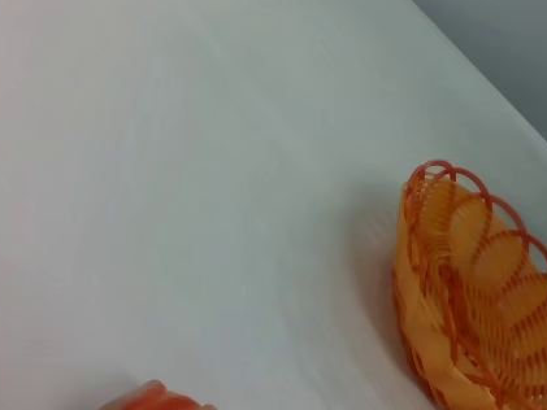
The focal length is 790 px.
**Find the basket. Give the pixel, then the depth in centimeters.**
498,308, 45cm

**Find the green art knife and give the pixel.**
Not in frame

